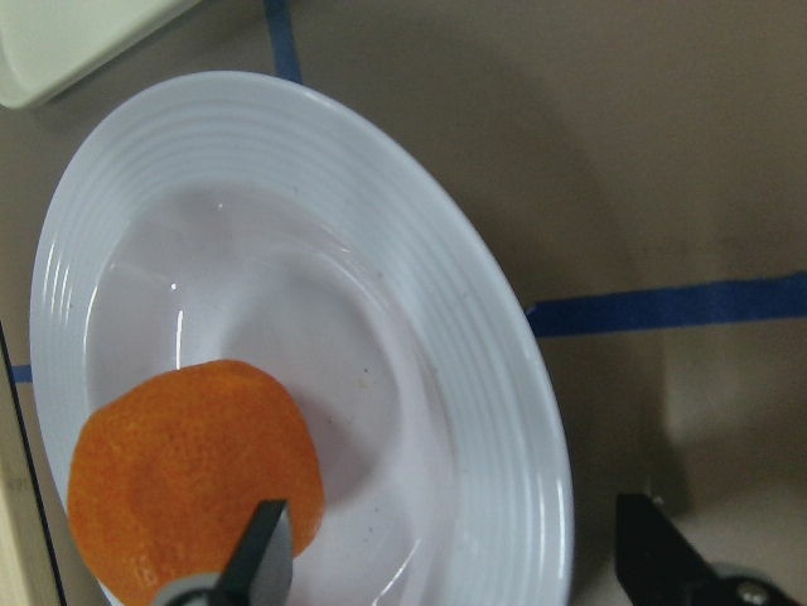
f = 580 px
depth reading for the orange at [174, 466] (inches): 6.1
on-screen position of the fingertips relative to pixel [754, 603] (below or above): above
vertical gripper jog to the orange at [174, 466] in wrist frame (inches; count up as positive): 0.6
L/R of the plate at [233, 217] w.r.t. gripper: left
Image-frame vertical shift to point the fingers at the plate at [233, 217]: up
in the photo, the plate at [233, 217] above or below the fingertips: above
